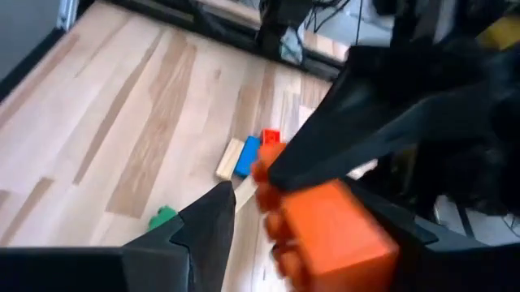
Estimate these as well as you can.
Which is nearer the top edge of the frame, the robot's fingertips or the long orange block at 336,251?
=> The robot's fingertips are closer to the top edge than the long orange block at 336,251.
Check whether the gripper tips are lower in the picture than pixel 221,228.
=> Nope.
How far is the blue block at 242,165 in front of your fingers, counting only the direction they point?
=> About 29.8cm, forward only.
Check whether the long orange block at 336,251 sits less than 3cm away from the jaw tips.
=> nope
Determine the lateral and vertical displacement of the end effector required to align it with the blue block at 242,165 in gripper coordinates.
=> Move the gripper 4.8cm left and 12.2cm down.
